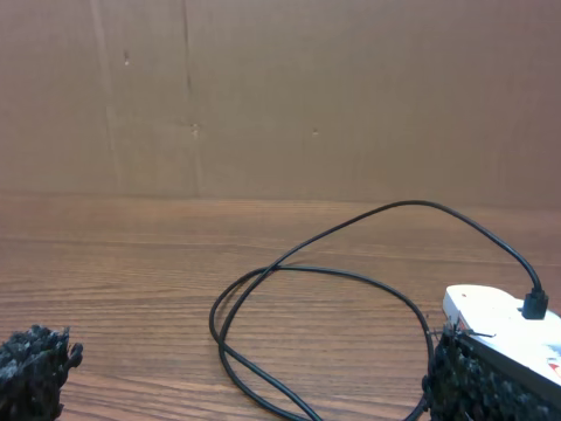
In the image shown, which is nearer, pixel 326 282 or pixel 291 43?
pixel 326 282

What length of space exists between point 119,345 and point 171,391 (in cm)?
7.6

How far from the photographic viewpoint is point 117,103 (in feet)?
1.954

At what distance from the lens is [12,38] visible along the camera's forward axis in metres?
0.561

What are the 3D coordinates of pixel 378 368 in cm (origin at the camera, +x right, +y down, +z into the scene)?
(8.2, 13.4, 32.8)

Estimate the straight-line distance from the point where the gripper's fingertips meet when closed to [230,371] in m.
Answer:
0.243

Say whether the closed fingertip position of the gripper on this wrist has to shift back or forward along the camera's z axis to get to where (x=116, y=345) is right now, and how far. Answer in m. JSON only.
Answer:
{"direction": "forward", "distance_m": 0.245}

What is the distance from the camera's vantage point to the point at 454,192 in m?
0.625

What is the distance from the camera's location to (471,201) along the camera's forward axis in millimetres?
630

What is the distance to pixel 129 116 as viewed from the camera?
0.603 meters

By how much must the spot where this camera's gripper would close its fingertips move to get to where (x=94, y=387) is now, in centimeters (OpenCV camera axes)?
(-14.5, 11.1, 20.4)

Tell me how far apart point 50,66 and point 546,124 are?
0.759 metres

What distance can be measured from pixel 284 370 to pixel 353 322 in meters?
0.092

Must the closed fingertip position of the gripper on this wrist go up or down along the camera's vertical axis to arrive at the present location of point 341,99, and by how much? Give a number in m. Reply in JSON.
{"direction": "up", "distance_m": 0.200}

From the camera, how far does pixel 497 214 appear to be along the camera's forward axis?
0.601 m

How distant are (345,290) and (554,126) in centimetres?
41.6

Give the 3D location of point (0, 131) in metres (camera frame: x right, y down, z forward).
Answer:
(-0.491, -0.139, 0.625)

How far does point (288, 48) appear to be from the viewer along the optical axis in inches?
21.65

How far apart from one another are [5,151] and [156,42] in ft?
1.145

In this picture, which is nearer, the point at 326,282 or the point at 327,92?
the point at 326,282

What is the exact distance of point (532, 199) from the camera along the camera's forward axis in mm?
623

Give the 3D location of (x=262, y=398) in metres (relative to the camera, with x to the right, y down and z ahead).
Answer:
(-0.014, 0.146, 0.294)

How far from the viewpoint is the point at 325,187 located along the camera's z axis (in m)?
0.634

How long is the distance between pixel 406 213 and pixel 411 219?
19mm

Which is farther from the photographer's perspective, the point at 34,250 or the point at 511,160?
the point at 511,160

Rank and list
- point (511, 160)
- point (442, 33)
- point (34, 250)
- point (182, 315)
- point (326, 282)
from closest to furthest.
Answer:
point (182, 315)
point (326, 282)
point (34, 250)
point (442, 33)
point (511, 160)

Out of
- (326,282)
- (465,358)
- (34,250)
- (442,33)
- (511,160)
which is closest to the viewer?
(465,358)
